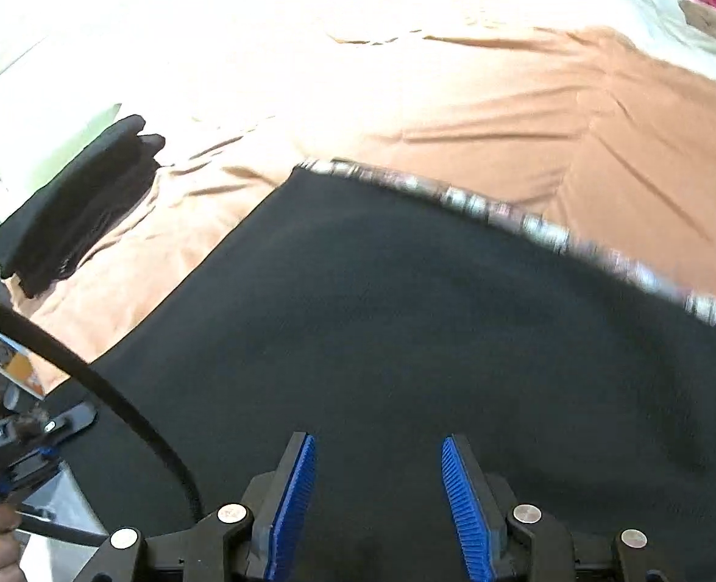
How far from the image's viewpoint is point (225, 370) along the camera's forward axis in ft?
0.761

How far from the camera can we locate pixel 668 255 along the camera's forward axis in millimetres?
223

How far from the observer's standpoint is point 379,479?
0.173 meters

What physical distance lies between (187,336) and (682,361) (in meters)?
0.325

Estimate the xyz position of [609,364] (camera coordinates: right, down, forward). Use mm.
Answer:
(139, 37, 180)

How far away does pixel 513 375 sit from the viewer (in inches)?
7.54

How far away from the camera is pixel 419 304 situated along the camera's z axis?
232 mm

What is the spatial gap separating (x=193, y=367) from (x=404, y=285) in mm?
149

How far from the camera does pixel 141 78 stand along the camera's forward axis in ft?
2.252

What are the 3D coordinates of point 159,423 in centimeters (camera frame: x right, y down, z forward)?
(-13.0, 8.1, 21.7)

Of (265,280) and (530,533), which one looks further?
(265,280)

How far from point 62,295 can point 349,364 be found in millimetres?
392

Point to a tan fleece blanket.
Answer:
(504, 95)

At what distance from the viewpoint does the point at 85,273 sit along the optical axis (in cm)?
38.4

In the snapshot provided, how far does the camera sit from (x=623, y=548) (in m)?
0.053

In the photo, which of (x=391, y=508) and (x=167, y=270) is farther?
(x=167, y=270)

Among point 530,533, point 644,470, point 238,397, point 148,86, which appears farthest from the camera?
point 148,86

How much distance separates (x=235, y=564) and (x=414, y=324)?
177 millimetres
